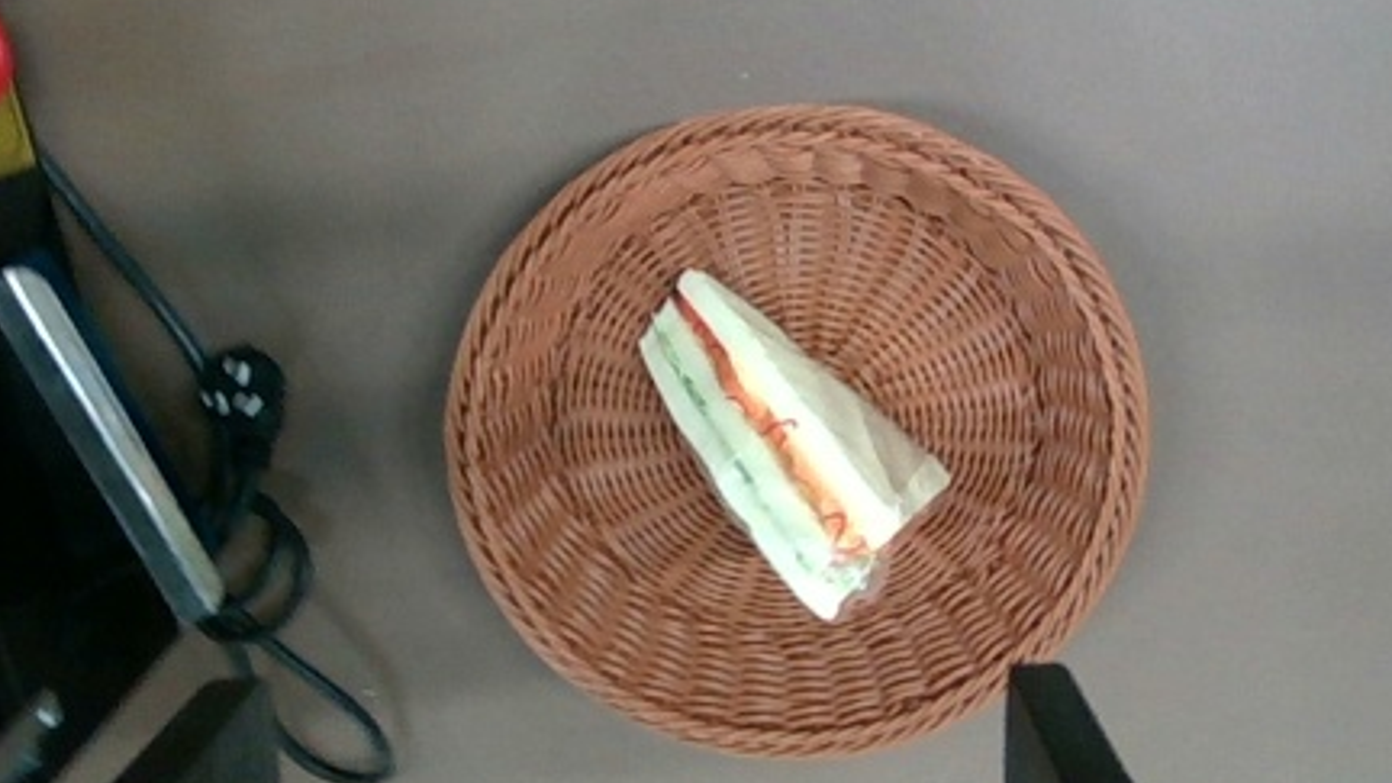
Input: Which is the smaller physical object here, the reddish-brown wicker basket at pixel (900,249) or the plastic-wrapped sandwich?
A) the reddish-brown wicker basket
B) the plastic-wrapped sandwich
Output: B
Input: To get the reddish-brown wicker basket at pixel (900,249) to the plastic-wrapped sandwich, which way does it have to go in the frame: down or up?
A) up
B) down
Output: B
